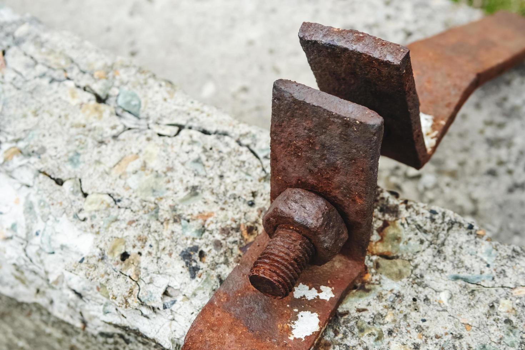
I need the actual distance from the hexagonal nut located at 309,221 to the bolt thread located at 281,263, not the on-screen one.
Answer: roughly 1.2 cm
For this image, is the bolt thread less than 10 cm away from the camera? Yes or no?
Answer: no
In this photo, does the hexagonal nut lie less than 12 cm from the point the shot was taken from? Yes or no?
Answer: no
